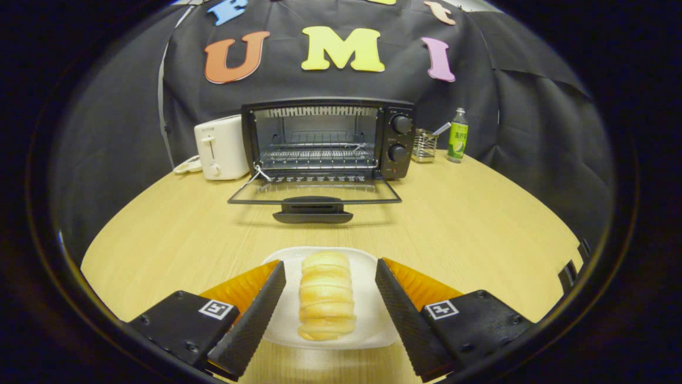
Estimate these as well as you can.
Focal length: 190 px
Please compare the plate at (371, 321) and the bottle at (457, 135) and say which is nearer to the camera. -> the plate
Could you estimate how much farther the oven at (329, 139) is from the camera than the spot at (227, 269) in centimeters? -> 35.1cm
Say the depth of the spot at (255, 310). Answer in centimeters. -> 7.4cm
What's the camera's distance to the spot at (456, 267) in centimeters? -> 18.8cm
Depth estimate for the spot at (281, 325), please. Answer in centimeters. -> 12.8cm
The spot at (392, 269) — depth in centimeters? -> 12.6cm
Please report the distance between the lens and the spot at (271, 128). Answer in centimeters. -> 41.9cm
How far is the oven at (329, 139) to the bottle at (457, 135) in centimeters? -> 41.0cm
